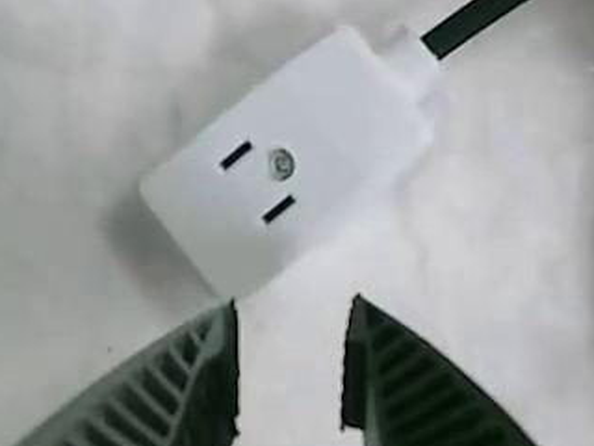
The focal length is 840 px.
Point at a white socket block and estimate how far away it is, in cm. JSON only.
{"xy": [320, 140], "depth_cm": 12.8}
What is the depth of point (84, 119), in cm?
15.0
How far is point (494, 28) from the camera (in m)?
0.14
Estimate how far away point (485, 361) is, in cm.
14.6
